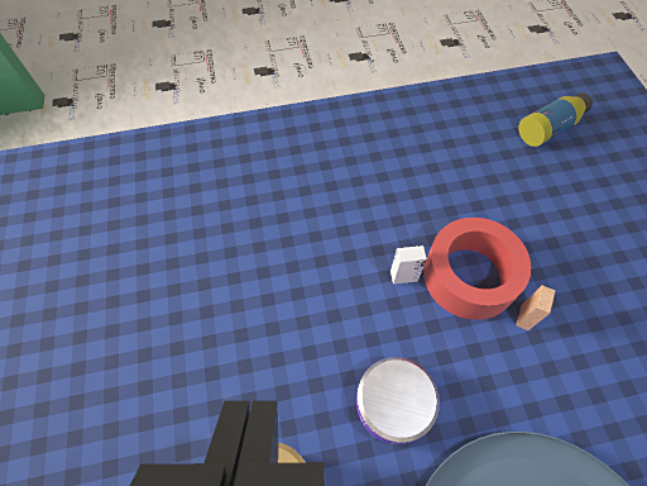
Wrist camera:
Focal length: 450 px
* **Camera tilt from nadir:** 29 deg
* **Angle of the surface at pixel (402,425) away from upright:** 90 deg
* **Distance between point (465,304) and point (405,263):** 0.082 m
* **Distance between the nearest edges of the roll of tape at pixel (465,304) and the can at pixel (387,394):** 0.086 m
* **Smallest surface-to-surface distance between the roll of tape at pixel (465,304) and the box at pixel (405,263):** 0.010 m
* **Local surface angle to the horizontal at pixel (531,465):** 1 deg
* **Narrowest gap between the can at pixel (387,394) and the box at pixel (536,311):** 0.132 m
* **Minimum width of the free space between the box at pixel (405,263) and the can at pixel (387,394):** 0.099 m
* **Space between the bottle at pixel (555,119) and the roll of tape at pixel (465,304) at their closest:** 0.179 m
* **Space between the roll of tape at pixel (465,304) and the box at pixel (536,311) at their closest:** 0.012 m
